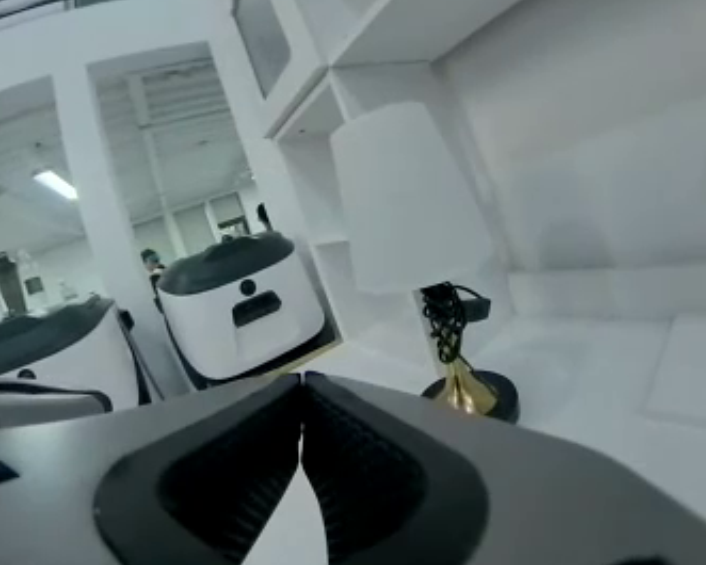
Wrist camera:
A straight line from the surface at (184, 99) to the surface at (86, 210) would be 169.3 cm long.
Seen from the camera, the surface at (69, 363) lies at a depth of 67.2 cm.
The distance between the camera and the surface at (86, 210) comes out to 129.1 cm.
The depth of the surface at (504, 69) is 42.5 cm.
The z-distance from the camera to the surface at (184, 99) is 234.2 cm.
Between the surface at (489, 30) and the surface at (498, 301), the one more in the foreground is the surface at (489, 30).
